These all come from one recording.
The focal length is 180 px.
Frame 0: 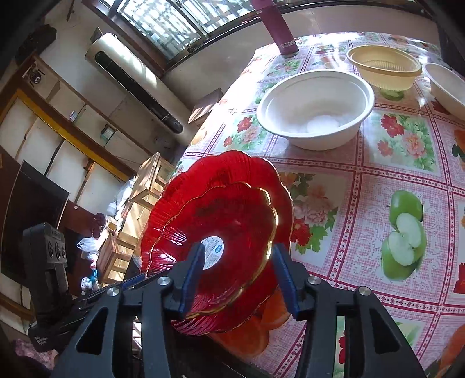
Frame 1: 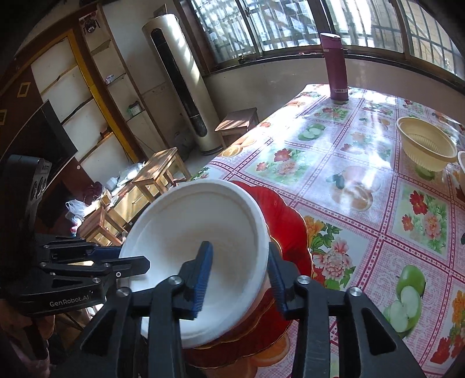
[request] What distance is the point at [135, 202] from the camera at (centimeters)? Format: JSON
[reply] {"result_cm": 149.9}
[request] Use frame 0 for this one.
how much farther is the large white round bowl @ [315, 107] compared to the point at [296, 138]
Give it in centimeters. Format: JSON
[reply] {"result_cm": 6.6}
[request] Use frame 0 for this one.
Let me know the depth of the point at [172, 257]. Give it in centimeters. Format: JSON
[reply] {"result_cm": 21.2}
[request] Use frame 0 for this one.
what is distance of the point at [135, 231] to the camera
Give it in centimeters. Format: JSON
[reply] {"result_cm": 151.2}
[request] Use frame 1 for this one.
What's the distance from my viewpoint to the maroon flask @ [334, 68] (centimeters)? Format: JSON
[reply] {"result_cm": 36.3}
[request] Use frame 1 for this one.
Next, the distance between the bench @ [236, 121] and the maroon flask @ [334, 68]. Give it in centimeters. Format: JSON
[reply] {"result_cm": 98.1}
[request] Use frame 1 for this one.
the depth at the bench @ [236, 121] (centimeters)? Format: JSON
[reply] {"result_cm": 127.6}
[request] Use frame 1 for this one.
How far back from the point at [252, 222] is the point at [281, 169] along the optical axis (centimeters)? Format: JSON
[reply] {"result_cm": 16.4}
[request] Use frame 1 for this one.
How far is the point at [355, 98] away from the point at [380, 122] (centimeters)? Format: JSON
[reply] {"result_cm": 20.6}
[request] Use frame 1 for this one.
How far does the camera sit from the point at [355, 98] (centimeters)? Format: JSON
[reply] {"result_cm": 42.5}
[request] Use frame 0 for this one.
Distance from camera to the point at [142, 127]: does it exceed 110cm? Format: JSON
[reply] {"result": true}
